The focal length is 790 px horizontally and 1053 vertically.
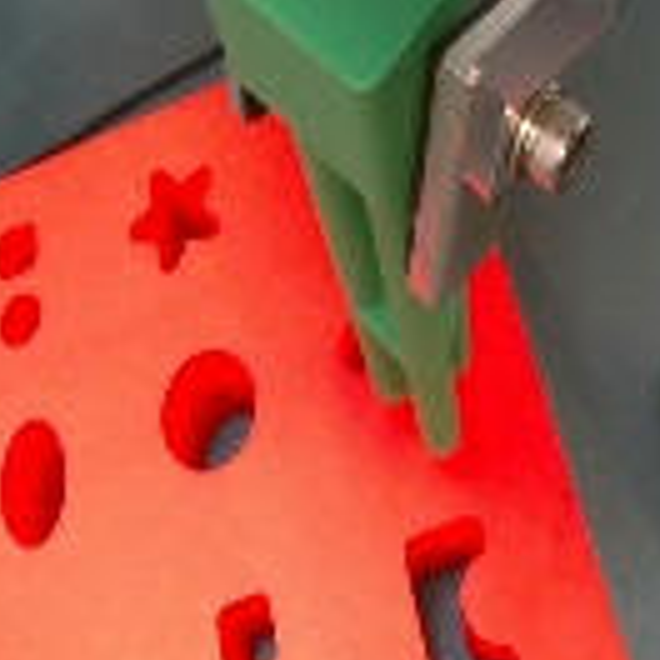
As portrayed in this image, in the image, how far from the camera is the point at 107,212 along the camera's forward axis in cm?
31.9

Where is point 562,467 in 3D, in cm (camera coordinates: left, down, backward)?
(-7.5, 3.3, -25.5)

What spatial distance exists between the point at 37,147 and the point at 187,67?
3.21 inches

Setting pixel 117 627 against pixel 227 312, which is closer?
pixel 117 627

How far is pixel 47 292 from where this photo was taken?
1.019 feet

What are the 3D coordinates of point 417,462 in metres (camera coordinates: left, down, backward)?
(-0.029, 0.033, -0.264)

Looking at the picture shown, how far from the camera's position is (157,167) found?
322mm

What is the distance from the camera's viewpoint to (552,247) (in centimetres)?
33.5

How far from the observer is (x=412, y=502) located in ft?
0.853

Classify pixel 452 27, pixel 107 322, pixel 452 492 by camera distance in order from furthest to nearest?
1. pixel 107 322
2. pixel 452 492
3. pixel 452 27

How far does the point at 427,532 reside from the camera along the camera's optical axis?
258mm

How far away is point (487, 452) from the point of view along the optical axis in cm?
26.1

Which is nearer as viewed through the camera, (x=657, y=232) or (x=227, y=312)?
(x=227, y=312)

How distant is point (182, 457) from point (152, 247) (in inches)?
2.50

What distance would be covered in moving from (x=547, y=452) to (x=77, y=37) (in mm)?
268

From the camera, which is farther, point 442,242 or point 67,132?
point 67,132

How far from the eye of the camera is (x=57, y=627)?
0.266 metres

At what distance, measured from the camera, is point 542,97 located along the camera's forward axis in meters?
0.107

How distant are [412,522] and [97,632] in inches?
4.33

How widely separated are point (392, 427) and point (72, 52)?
22.5cm

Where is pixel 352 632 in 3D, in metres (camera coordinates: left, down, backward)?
(-0.007, 0.072, -0.250)

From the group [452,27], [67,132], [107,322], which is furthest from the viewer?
[67,132]

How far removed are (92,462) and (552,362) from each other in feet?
0.597
